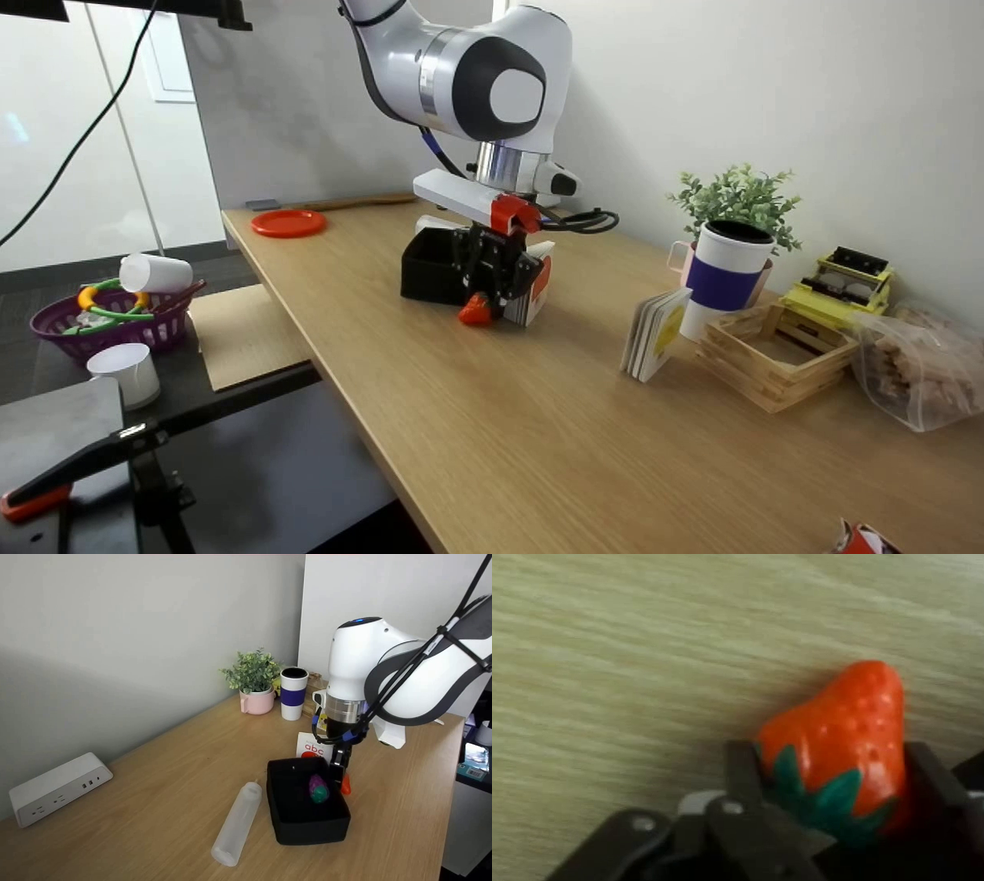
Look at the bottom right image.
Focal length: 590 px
(1) I want to know how far the strawberry toy @ (853, 725) is from the camera. Answer in a sentence.
Solution: From where the picture was taken, the strawberry toy @ (853, 725) is about 14.7 cm away.
(2) The strawberry toy @ (853, 725) width? Answer in a sentence.
Solution: From the image, the width of the strawberry toy @ (853, 725) is estimated at 3.5 cm.
